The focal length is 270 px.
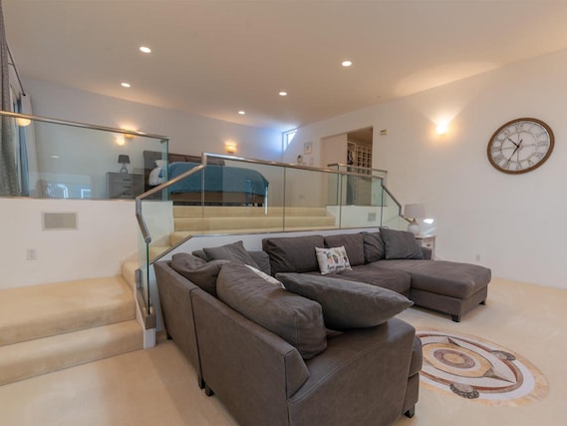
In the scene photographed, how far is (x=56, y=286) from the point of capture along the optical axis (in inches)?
113

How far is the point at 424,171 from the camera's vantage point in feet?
16.7

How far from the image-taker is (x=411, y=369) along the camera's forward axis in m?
1.44

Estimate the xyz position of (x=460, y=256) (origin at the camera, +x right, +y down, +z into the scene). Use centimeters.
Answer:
(315, 78, 464)

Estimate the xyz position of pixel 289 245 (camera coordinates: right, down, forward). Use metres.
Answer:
(0.07, 0.36, 2.96)

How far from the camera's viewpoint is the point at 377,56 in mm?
3853

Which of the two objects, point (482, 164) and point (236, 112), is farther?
point (236, 112)

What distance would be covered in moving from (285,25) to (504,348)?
158 inches

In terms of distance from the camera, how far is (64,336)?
2176 millimetres

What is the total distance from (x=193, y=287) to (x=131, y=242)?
2.21m

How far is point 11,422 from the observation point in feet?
5.00

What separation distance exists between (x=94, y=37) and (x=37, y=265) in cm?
300

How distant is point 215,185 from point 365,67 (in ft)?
9.86

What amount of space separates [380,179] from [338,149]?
231 centimetres

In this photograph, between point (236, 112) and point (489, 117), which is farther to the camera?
point (236, 112)

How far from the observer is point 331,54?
12.7 ft

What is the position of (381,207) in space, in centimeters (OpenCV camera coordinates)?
(183, -11, 496)

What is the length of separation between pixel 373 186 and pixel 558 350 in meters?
3.28

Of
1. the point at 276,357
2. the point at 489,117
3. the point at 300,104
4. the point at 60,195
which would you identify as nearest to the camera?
the point at 276,357

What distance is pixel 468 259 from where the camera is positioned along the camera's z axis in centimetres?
455

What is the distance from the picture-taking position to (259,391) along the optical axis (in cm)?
111

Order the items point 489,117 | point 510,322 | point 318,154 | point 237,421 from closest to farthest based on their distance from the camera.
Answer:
point 237,421, point 510,322, point 489,117, point 318,154

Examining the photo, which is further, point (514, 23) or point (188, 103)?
point (188, 103)
